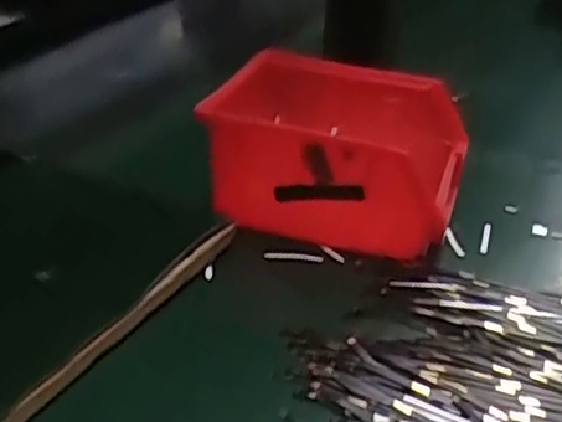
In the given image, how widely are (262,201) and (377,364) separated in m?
0.124

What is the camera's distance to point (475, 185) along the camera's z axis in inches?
19.42

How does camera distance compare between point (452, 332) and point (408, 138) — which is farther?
point (408, 138)

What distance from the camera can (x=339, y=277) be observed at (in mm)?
420

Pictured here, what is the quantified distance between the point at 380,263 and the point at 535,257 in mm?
93

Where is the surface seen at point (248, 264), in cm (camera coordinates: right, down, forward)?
(-1.8, 3.0, 42.9)

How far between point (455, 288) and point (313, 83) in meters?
0.162

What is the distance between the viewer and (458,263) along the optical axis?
431mm

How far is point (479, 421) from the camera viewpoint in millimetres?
325

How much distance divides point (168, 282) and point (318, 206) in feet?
0.304

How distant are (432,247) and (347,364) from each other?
99mm

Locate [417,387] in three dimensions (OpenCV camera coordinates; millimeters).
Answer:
(60, 78, 340)

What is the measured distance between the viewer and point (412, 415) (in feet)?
1.078

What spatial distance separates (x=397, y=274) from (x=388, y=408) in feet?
0.331

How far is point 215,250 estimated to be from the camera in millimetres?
416

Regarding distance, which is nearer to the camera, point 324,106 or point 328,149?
point 328,149

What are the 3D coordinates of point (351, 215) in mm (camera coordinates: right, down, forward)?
(38, 2, 419)

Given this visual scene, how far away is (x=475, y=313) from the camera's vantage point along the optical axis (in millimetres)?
389

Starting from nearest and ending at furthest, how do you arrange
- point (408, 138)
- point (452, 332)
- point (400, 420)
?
point (400, 420)
point (452, 332)
point (408, 138)

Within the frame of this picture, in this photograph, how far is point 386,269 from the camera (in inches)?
16.53

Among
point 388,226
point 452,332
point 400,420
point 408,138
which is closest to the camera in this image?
point 400,420

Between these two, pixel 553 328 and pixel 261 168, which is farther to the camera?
pixel 261 168

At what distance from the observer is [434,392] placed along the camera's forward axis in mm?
339
